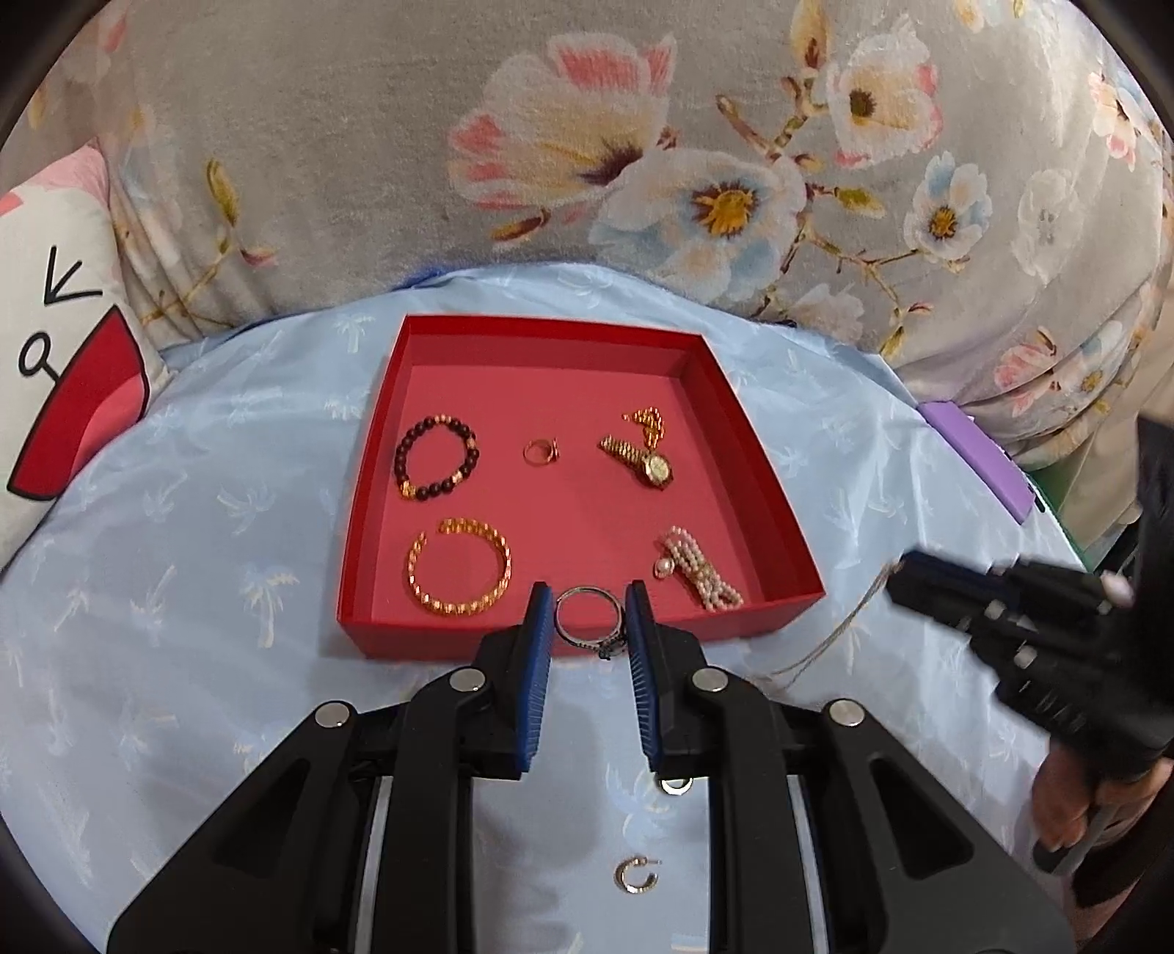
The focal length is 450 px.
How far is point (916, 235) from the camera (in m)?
0.381
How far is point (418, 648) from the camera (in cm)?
18.5
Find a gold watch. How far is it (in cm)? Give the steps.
Position in the image: (654, 468)
Edges: (611, 435), (671, 481)
Size in the image = sqrt((671 - 611)**2 + (481 - 435)**2) = 76 px
True size ~ 5.4 cm
Depth = focal length * true size / size in the image = 450 * 5.4 / 76 = 32.0 cm
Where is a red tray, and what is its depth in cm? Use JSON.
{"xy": [577, 521], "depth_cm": 27.6}
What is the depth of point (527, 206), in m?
0.350
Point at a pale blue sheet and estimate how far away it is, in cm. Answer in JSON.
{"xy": [210, 564], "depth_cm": 19.9}
